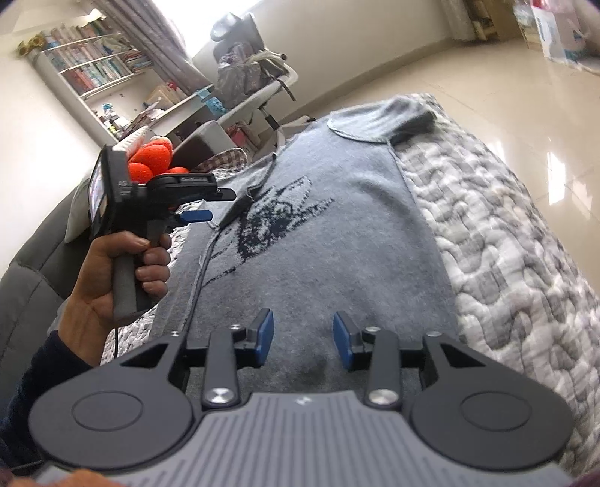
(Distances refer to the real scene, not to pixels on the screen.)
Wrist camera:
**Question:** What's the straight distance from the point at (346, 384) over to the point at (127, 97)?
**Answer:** 247.8 cm

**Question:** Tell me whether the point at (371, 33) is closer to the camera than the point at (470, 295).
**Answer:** no

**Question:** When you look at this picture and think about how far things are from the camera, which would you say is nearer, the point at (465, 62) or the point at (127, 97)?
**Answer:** the point at (465, 62)

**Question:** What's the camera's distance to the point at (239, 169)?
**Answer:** 91.5 cm

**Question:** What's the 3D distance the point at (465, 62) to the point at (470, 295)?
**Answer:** 200.7 cm

